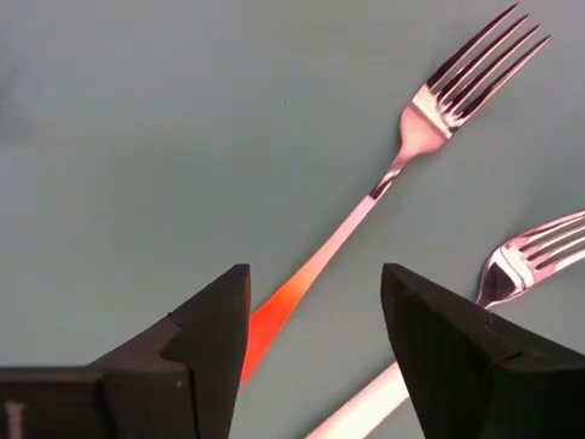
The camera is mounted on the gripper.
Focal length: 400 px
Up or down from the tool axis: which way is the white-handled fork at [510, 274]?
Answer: down
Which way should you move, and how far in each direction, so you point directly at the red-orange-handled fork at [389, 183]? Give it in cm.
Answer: 3.1 cm right, then 1.1 cm up
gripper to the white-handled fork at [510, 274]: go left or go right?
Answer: right
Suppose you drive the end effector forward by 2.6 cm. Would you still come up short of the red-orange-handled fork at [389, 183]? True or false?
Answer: true
